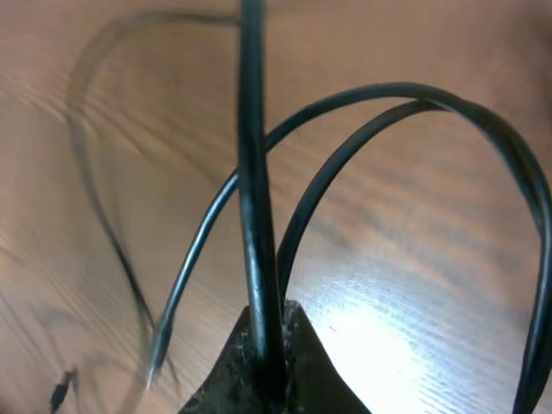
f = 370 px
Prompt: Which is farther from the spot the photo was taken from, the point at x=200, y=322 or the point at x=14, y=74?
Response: The point at x=14, y=74.

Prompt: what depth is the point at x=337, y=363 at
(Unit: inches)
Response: Around 9.2 inches.

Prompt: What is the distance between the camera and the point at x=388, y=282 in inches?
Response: Around 8.6 inches.

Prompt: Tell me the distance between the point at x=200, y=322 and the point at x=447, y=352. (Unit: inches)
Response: Around 6.9 inches.

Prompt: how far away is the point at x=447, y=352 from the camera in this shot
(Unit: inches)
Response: Around 7.9 inches.

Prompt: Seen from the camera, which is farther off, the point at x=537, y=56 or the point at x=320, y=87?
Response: The point at x=320, y=87.

